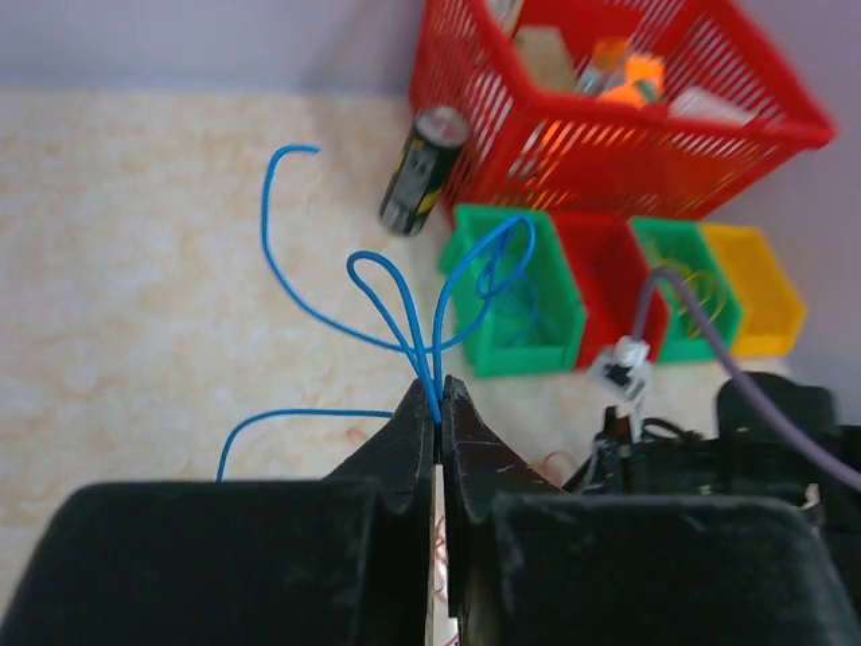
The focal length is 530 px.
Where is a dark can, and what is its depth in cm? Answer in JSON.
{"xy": [437, 133], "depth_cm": 51.4}
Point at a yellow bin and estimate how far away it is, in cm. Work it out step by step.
Position in the image: (772, 308)
Endpoints: (742, 226), (775, 354)
Span in the image = sqrt((775 - 742)^2 + (354 - 226)^2) = 132 px
True span ≈ 18.5 cm
Depth = focal length * true span / span in the image = 530 * 18.5 / 132 = 74.3 cm
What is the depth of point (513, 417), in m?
0.557
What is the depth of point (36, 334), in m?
0.442
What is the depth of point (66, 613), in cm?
2.9
